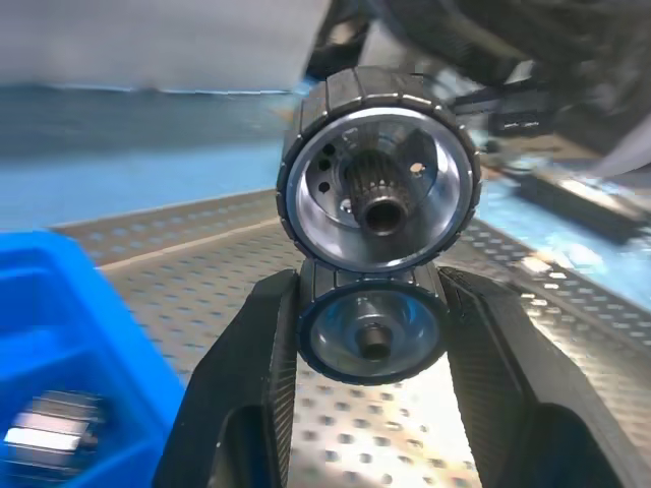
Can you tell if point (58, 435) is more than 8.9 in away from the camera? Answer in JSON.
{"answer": false}
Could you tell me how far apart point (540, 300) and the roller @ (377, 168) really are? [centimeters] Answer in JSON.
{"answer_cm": 42.0}
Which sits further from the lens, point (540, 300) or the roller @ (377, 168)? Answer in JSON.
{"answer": "point (540, 300)"}
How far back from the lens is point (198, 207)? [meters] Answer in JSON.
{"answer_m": 0.338}
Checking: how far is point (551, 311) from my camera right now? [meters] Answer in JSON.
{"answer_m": 0.416}
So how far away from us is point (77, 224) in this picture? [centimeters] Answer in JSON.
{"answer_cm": 27.3}
